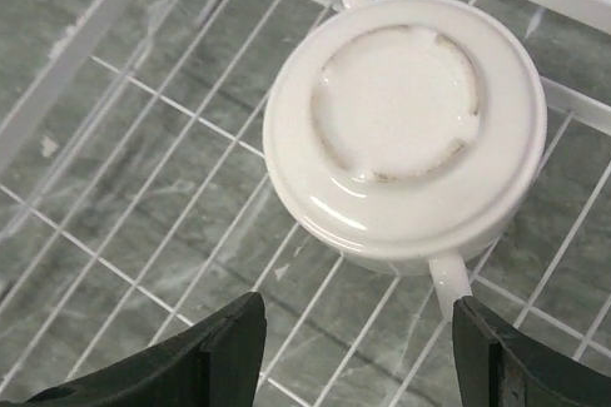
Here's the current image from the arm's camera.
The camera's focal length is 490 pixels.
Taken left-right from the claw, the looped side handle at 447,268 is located 28 mm right.
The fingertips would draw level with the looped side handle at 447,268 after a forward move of 23 mm.
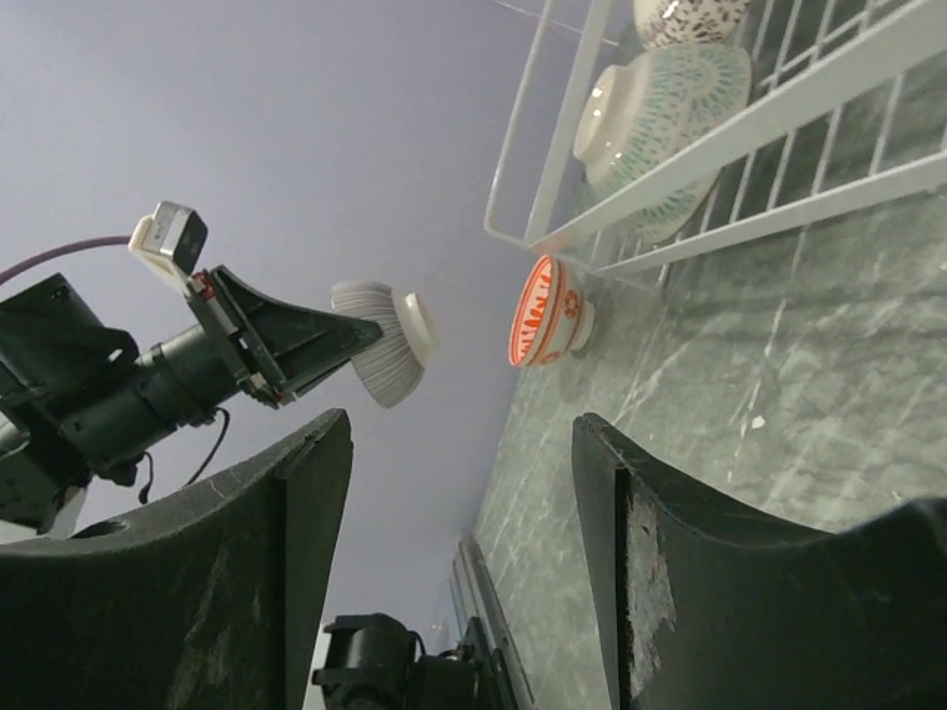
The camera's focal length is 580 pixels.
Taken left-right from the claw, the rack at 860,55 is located 83 mm right.
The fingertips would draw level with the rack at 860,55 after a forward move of 44 mm.
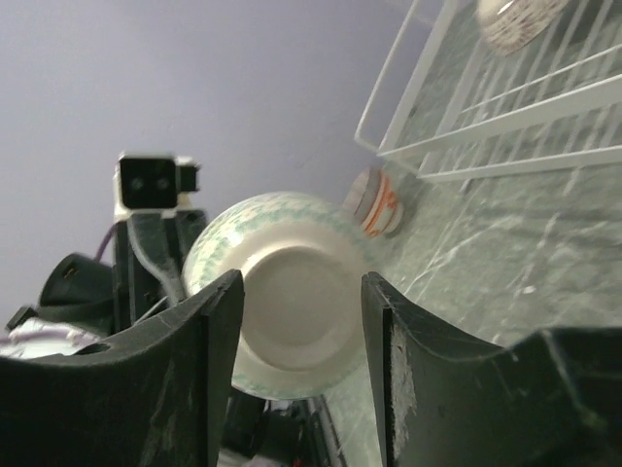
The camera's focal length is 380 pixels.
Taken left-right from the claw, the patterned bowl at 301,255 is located 4 mm left.
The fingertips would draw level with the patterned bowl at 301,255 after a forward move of 12 mm.
